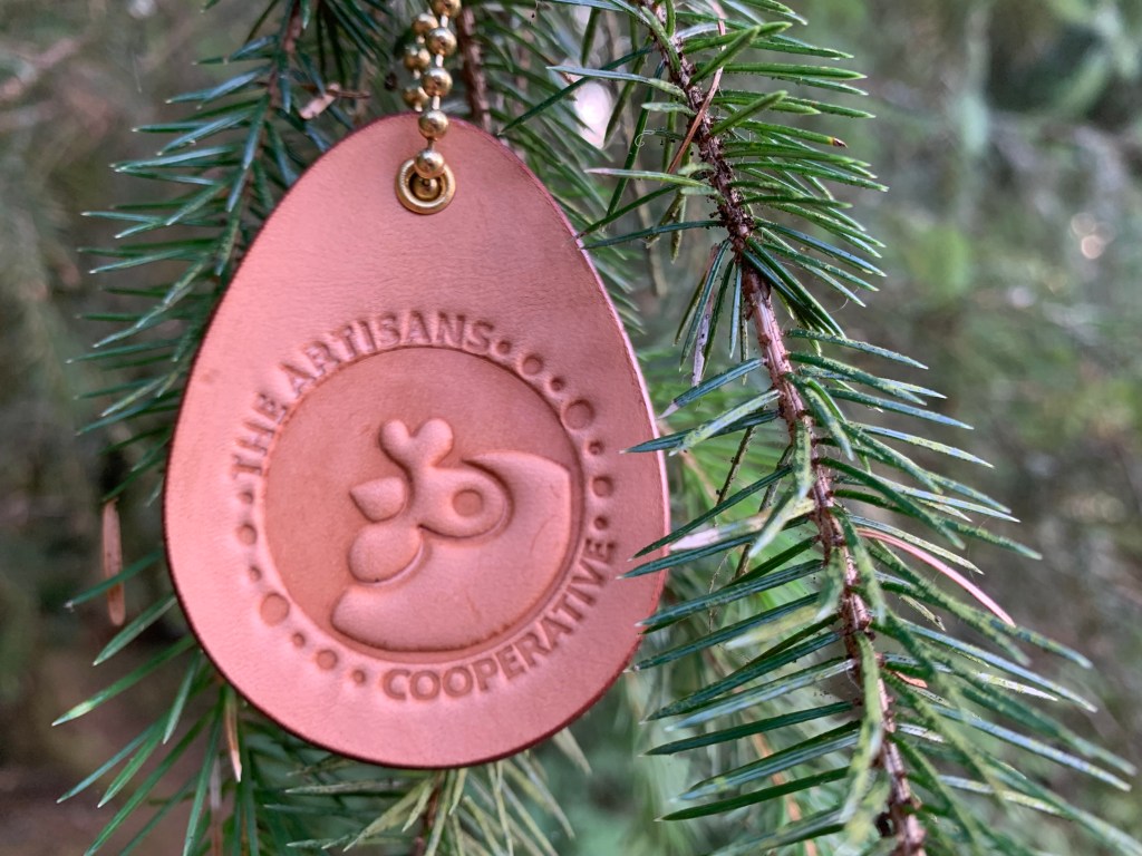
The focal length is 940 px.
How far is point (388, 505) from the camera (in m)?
0.093
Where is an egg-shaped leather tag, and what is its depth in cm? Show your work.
Position in the image: (416, 463)
Opposite edges: (407, 115), (421, 764)
Span in pixels = √((421 - 407)² + (764 - 115)²) = 649 px
Physical span ≈ 6.4 cm
Depth = focal length × physical span / span in pixels = 940 × 6.4 / 649 = 9.3 cm
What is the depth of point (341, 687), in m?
0.091
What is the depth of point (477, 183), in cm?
9.3
